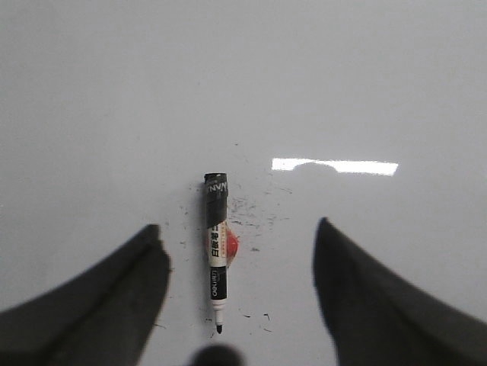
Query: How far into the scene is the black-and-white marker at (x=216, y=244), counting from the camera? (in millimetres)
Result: 324 mm.
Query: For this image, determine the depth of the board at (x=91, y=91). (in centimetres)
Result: 35.3 cm.
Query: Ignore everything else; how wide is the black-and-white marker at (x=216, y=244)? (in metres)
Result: 0.016 m.
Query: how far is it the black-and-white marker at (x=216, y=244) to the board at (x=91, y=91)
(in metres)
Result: 0.184 m.
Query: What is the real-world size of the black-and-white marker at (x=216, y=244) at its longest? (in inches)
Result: 5.5 in.
